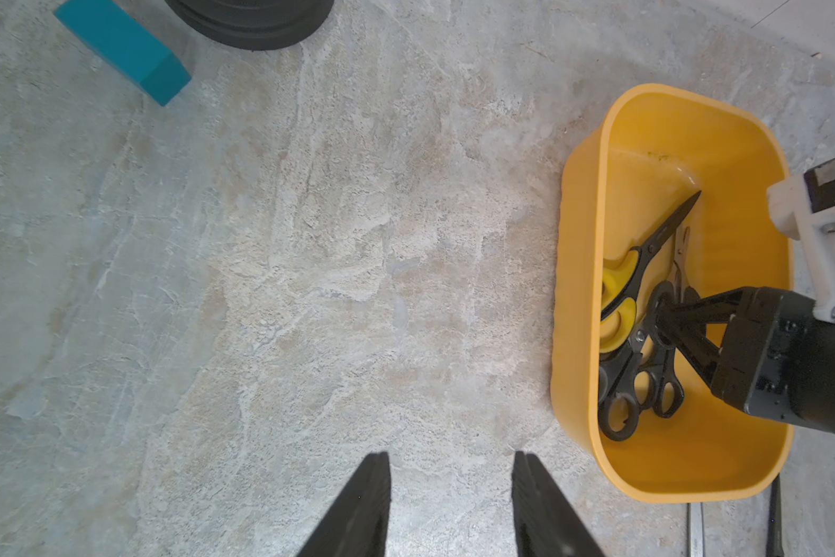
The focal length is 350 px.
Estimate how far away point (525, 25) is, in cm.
27.8
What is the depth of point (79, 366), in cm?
18.9
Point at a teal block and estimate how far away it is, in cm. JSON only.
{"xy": [121, 44], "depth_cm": 18.7}
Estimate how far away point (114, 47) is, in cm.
18.6
